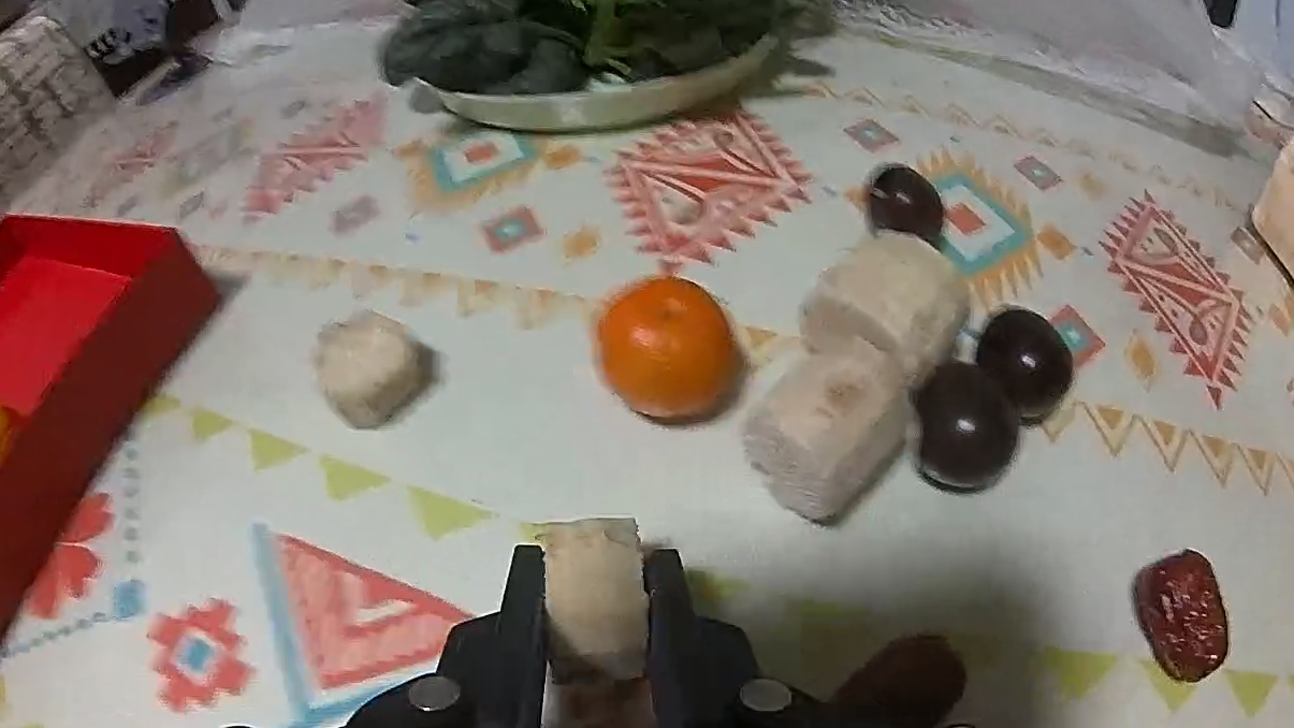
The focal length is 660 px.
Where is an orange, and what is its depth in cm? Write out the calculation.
Pixel: (665, 339)
Edges: (639, 283), (692, 418)
Size in the image = sqrt((692 - 639)**2 + (418 - 283)**2) = 145 px
Real size ~ 3.3 cm
Depth = focal length * real size / size in the image = 660 * 3.3 / 145 = 15.0 cm
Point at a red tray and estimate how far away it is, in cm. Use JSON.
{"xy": [62, 320], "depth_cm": 23.7}
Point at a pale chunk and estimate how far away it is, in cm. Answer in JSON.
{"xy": [898, 296], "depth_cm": 13.3}
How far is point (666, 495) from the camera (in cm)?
14.9
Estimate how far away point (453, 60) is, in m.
0.23
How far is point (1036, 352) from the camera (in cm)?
13.0
